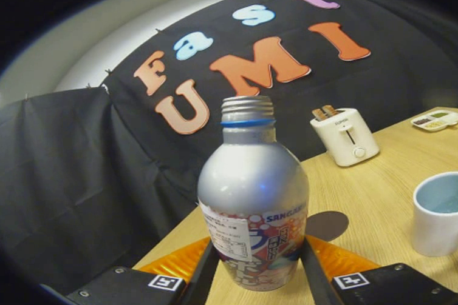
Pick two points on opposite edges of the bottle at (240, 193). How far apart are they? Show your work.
True span ≈ 6.1 cm
Endpoints: (197, 193), (308, 193)
Apparent span = 308 - 197 = 111 px
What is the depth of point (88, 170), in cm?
92.0
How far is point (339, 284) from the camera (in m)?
0.069
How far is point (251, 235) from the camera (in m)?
0.100
